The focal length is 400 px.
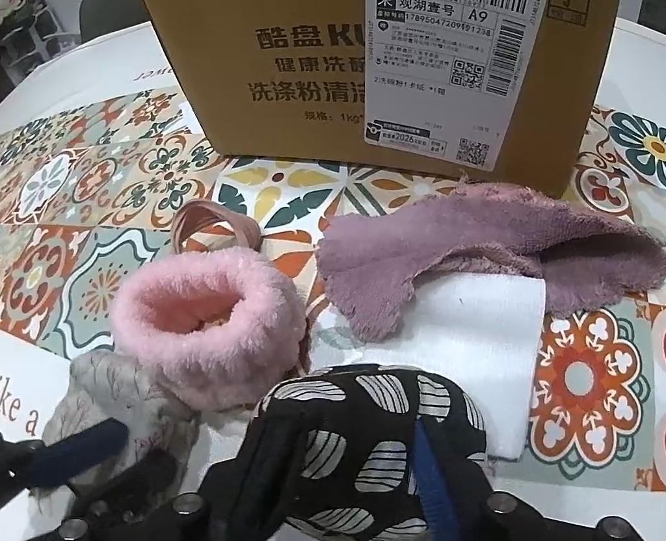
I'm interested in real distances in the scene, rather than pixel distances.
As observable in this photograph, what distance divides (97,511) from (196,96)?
225 mm

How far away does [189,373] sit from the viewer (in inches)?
5.28

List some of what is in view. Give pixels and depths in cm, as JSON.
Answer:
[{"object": "cardboard box", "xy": [310, 63], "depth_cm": 18.3}, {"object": "black patterned pouch", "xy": [370, 427], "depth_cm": 10.4}]

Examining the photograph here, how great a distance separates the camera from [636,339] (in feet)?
0.507

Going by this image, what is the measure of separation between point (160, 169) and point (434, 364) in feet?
0.796

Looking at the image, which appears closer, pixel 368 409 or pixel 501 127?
pixel 368 409

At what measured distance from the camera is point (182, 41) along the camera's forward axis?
186 millimetres

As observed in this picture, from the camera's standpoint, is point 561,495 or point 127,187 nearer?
point 561,495

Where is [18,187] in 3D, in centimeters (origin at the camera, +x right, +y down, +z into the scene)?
(-34.3, -10.4, 33.5)

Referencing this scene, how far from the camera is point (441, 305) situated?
163 millimetres

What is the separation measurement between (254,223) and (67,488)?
0.168 m

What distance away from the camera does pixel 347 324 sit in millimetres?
185

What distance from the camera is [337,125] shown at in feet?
0.705

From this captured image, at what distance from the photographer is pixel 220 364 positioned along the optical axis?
13.5 centimetres

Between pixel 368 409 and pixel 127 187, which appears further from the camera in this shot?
pixel 127 187

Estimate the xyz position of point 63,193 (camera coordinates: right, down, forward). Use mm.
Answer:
(-245, -78, 303)

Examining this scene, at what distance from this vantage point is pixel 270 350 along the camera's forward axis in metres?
0.142

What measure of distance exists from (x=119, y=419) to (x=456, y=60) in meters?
0.215
